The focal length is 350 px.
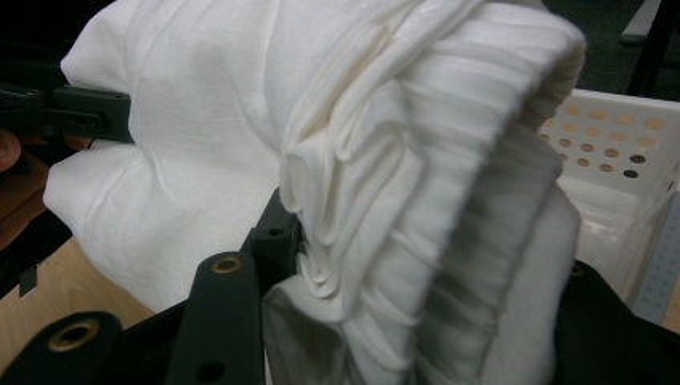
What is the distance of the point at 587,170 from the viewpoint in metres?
0.271

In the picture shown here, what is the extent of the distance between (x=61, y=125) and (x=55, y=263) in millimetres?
385

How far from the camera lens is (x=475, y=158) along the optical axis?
54 mm

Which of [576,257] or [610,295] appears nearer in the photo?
[610,295]

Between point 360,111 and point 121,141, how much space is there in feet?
0.504

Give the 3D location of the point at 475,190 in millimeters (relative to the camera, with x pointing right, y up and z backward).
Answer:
(24, 1, -60)

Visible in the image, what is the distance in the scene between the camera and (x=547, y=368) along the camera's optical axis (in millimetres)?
59

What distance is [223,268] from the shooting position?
0.071 metres

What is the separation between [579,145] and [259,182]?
255 mm

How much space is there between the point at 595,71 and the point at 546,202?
1.371 m

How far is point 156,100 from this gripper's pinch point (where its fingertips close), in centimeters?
9.0

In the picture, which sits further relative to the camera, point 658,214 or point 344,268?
point 658,214

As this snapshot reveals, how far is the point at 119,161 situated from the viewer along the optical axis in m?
0.163

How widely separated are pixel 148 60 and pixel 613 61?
1.420 metres

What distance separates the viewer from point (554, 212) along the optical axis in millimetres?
63

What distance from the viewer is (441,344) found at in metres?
0.062

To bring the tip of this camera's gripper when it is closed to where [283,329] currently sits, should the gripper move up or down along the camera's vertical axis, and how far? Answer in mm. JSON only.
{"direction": "down", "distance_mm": 19}

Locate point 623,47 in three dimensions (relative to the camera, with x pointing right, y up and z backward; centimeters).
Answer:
(93.5, 48.1, -113.6)

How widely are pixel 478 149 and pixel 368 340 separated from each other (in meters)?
0.038

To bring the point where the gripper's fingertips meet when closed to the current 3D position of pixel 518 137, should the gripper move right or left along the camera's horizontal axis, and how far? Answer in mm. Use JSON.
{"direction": "right", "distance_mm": 23}

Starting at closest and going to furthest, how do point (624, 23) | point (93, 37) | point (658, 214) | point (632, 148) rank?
point (93, 37)
point (658, 214)
point (632, 148)
point (624, 23)

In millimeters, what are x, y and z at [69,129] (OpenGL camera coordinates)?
(-127, 30, -163)

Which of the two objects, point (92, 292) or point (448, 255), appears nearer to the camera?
point (448, 255)

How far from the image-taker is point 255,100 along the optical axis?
0.313 ft

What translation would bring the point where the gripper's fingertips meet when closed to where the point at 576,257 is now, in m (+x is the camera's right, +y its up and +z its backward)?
(0.163, -0.038, -0.138)

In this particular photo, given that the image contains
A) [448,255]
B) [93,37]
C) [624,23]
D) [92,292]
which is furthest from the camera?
[624,23]

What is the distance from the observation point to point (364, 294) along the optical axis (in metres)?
0.061
